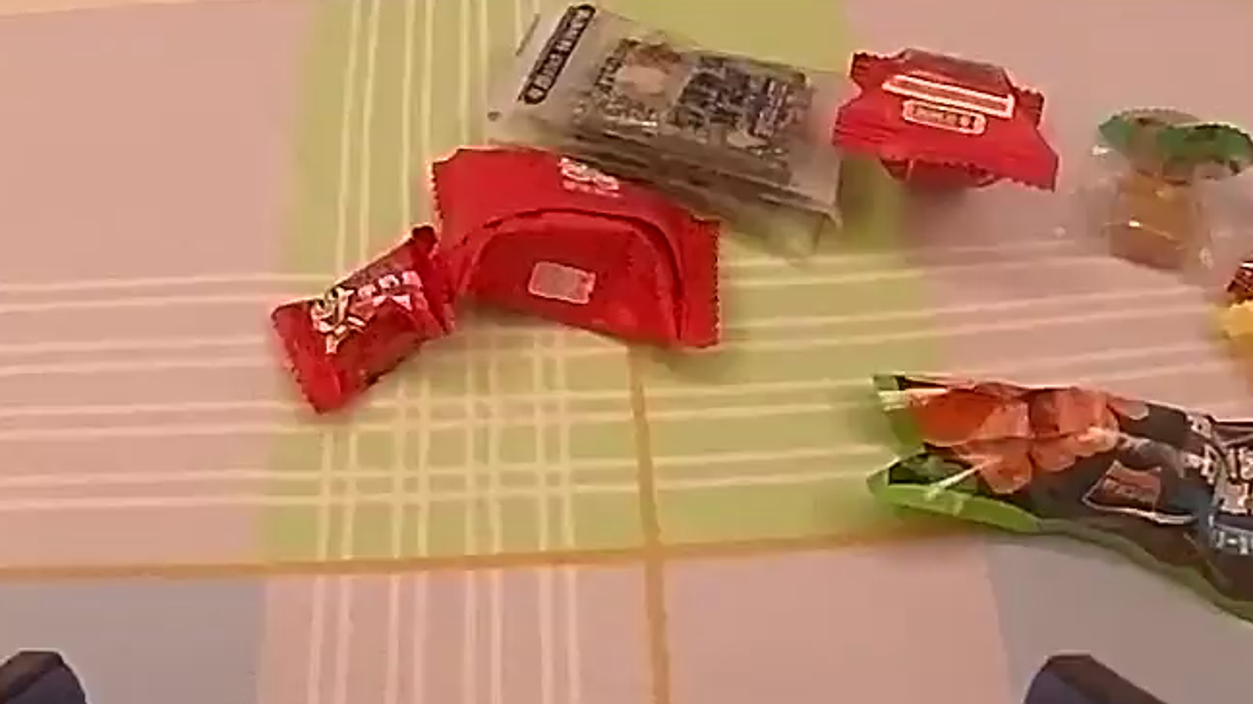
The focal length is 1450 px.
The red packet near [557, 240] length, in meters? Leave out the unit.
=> 0.064
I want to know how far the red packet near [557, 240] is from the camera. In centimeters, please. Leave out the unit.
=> 30.8
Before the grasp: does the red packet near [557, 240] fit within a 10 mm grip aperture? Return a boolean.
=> False
